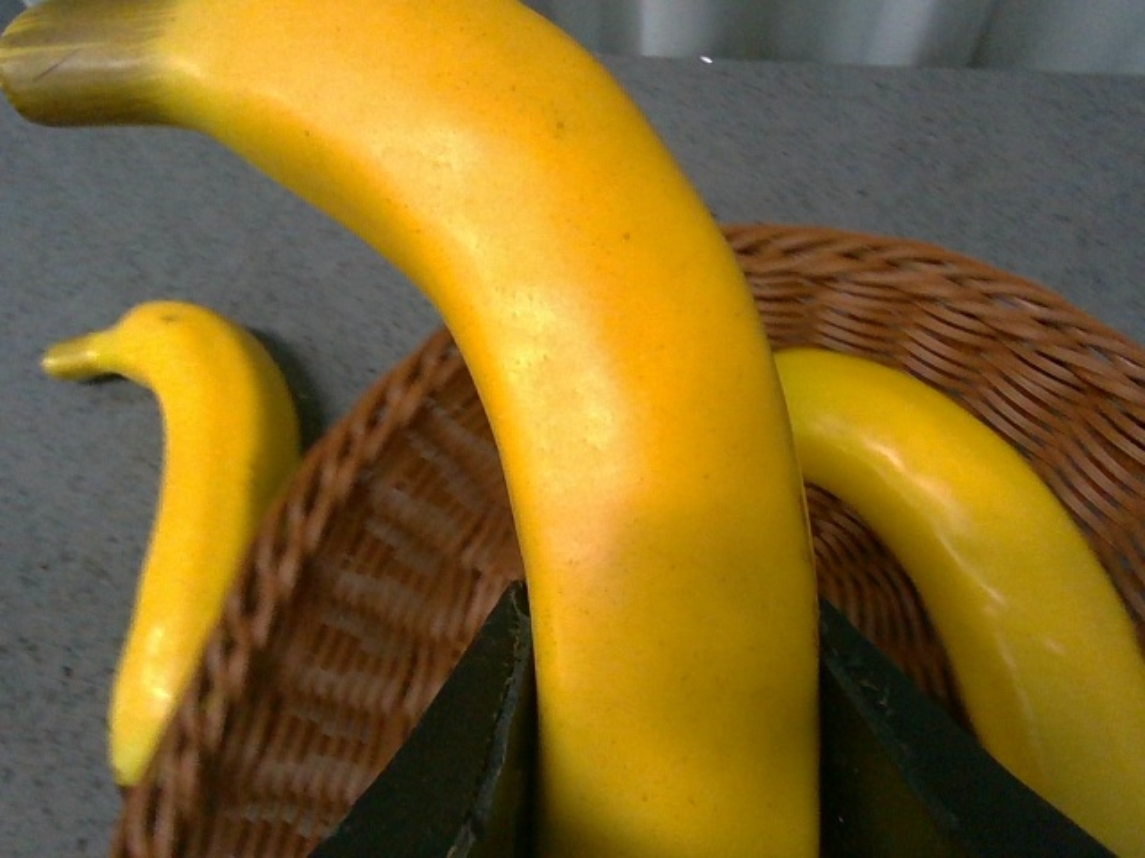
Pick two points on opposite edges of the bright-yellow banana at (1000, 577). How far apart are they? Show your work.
True size ~ 4.2 cm
Endpoints: (934, 622), (1075, 528)
Size in the image = sqrt((1075 - 934)**2 + (622 - 528)**2) = 169 px
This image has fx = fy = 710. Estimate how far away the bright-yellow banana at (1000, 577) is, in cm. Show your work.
Distance from the camera = focal length * true size / size in the image = 710 * 4.2 / 169 = 17.6 cm
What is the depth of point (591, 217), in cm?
7.2
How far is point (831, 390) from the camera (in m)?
0.20
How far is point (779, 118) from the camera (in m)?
0.34
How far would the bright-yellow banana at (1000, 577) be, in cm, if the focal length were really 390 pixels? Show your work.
Distance from the camera = focal length * true size / size in the image = 390 * 4.2 / 169 = 9.7 cm
